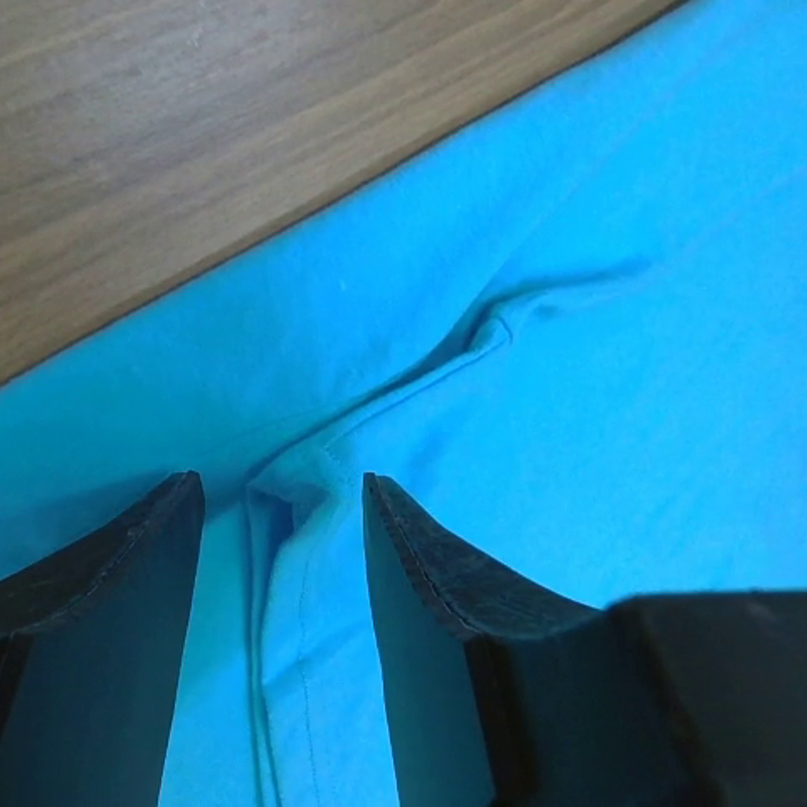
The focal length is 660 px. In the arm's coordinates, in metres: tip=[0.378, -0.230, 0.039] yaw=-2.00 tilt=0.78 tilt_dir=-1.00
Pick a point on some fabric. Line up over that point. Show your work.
Fabric: pixel (565, 327)
Going straight down, the gripper lands at: (254, 464)
Error right in the picture ≈ 0.111 m
Error up in the picture ≈ 0.026 m
Picture right, in the arm's axes = (cos(yaw), sin(yaw)) = (cos(-2.00), sin(-2.00)) = (-0.416, -0.909)
Picture up, in the arm's axes = (-sin(yaw), cos(yaw)) = (0.909, -0.416)
Move = error right * picture right + error up * picture up = 0.111 * (-0.416, -0.909) + 0.026 * (0.909, -0.416) = (-0.023, -0.112) m
New position = tip + move = (0.378, -0.230) + (-0.023, -0.112) = (0.355, -0.342) m
Length of the move = sqrt((-0.023)^2 + (-0.112)^2) = 0.114 m
Lined up to begin with (within 0.02 m)? 0.114 >= 0.02, so no
